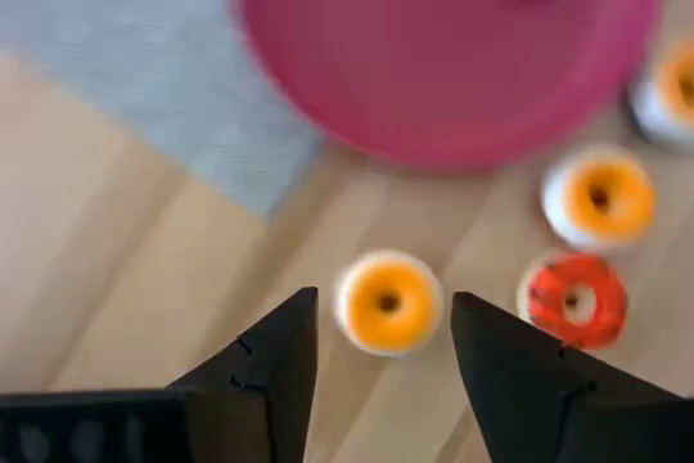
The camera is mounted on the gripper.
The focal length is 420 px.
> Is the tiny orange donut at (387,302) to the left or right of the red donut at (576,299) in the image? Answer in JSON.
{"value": "left"}
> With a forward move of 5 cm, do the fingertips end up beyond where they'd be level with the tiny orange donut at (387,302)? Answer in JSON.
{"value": false}
